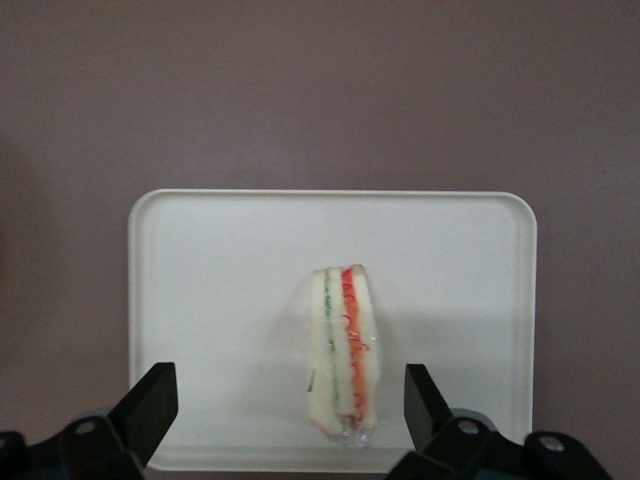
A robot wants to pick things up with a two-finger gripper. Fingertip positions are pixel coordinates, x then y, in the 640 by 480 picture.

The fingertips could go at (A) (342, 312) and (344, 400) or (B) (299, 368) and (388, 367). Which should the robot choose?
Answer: B

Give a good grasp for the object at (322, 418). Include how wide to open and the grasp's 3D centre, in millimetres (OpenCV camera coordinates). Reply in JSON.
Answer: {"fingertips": [[299, 357], [388, 356]], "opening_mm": 83, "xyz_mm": [19, 104, 361]}

